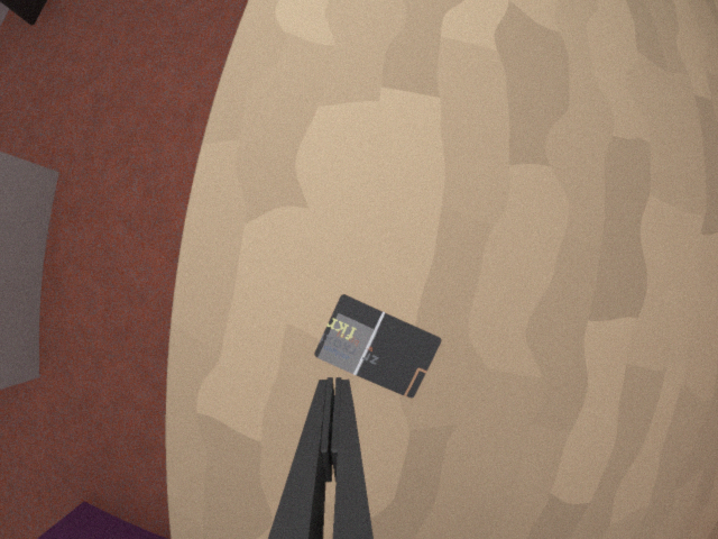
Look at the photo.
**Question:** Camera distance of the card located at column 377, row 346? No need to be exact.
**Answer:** About 0.28 m

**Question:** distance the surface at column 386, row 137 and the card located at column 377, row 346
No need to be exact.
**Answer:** About 0.16 m

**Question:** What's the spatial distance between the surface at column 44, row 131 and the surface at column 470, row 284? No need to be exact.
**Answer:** About 1.83 m

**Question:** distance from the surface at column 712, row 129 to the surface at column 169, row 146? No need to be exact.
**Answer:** About 1.41 m

